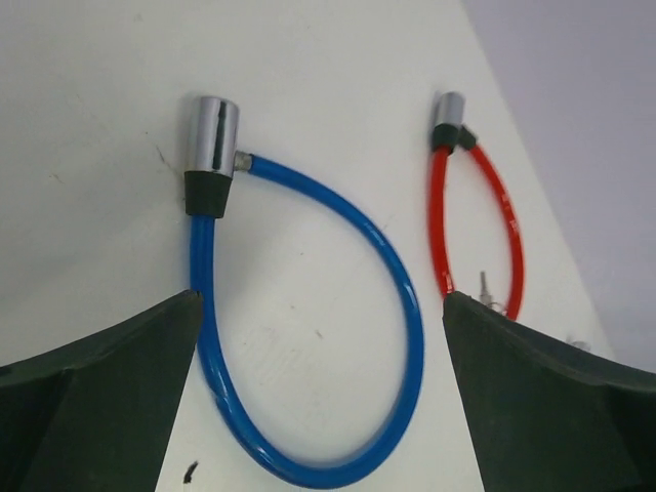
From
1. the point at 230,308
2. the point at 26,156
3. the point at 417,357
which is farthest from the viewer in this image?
the point at 417,357

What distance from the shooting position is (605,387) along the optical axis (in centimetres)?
6.5

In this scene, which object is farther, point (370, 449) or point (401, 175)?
point (401, 175)

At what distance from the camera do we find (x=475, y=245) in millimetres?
408

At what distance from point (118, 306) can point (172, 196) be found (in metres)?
0.061

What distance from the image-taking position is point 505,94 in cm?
49.5

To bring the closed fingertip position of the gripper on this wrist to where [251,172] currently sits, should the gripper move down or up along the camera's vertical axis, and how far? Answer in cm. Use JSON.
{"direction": "up", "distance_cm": 6.5}

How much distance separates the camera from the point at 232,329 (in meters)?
0.221

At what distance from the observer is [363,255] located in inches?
11.70

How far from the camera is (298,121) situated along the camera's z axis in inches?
10.63

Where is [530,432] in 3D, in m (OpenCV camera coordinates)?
(0.044, 0.040, 0.088)

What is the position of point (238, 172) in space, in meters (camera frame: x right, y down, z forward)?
(-0.054, -0.046, 0.235)

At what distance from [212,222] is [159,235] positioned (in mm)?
27

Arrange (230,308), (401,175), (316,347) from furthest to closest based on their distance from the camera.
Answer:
1. (401,175)
2. (316,347)
3. (230,308)

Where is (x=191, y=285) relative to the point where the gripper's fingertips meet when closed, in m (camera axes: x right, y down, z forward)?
(-0.068, -0.001, 0.055)

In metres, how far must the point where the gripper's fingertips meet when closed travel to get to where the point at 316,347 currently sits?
0.118

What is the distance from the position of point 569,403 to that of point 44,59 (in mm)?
230

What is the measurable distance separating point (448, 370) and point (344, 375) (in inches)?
5.00

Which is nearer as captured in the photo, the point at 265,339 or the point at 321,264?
the point at 265,339

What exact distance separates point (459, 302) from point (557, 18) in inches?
17.04

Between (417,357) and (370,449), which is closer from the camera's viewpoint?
(370,449)

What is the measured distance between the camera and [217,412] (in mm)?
210

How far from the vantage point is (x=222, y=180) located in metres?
0.206

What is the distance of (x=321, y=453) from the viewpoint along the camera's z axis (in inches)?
9.93

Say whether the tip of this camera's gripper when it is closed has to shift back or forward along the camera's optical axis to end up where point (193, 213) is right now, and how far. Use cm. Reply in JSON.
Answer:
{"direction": "forward", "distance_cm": 5.4}

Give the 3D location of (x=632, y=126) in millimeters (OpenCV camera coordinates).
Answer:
(344, -142, 448)

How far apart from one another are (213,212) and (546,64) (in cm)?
43.8
